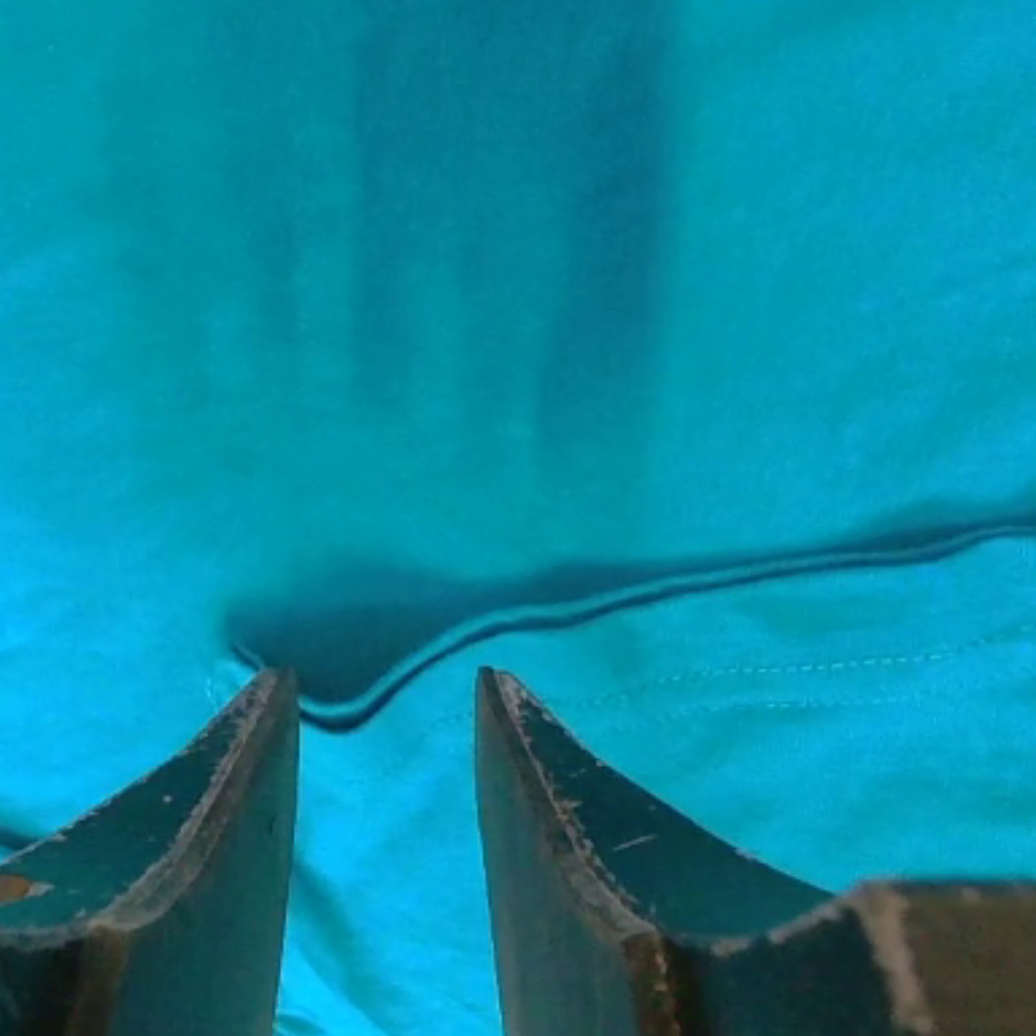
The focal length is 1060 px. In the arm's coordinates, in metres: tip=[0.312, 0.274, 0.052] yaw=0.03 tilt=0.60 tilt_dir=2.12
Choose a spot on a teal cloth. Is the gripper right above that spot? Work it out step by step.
Teal cloth: at (700, 325)
Spot straight below the gripper: (449, 598)
Gap right in the picture ≈ 0.037 m
Gap up in the picture ≈ 0.048 m
Picture right, in the arm's axes = (cos(yaw), sin(yaw)) = (cos(0.03), sin(0.03)) = (1.000, 0.030)
Picture up, in the arm's axes = (-sin(yaw), cos(yaw)) = (-0.030, 1.000)
Move = gap right × picture right + gap up × picture up = 0.037 × (1.000, 0.030) + 0.048 × (-0.030, 1.000) = (0.036, 0.049) m
Target = tip + move = (0.312, 0.274) + (0.036, 0.049) = (0.348, 0.323) m
Distance to move = √(0.036² + 0.049²) = 0.061 m
Lined up (within 0.02 m)? 0.061 ≥ 0.02, so no
